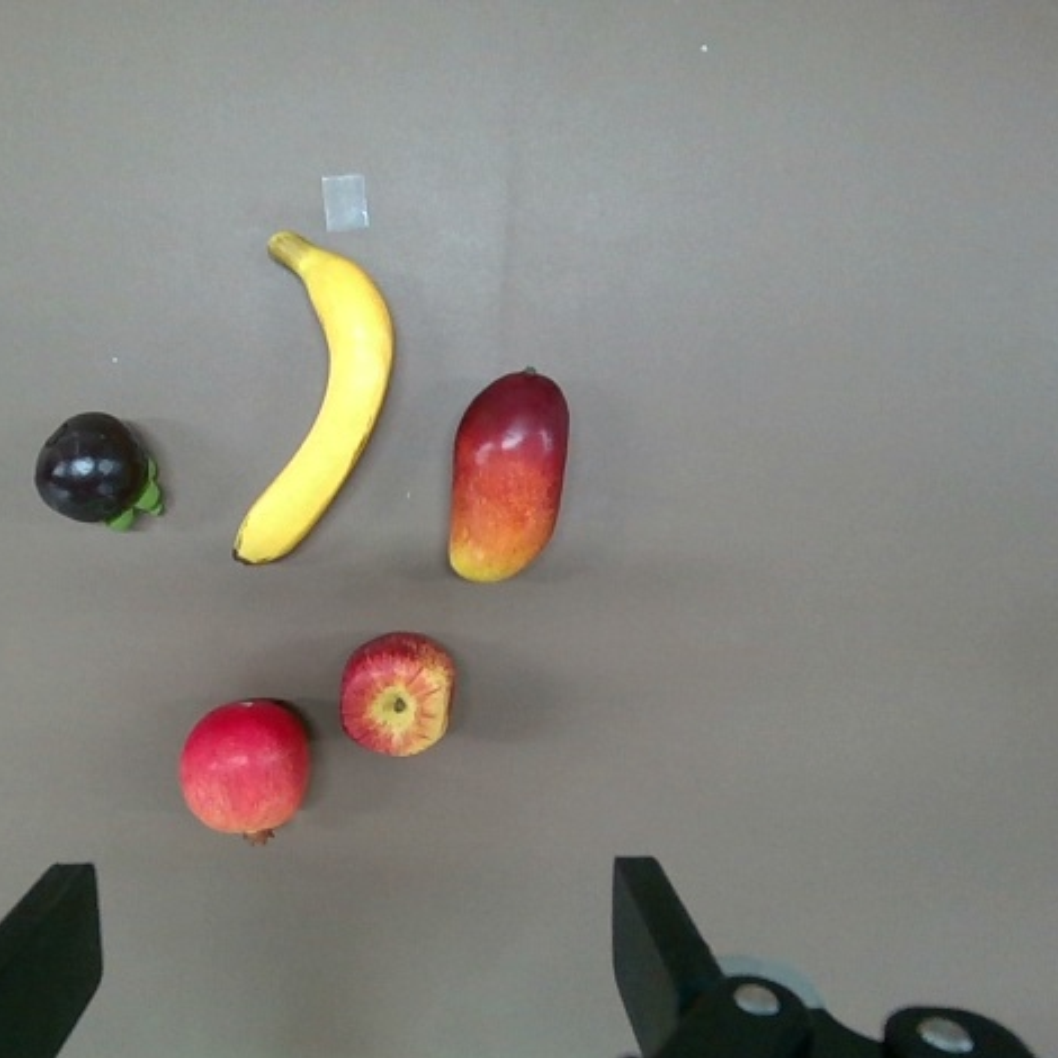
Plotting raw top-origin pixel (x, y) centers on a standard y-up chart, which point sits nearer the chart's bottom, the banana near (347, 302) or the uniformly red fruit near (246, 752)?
the banana
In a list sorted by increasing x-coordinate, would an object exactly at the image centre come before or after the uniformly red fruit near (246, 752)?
after
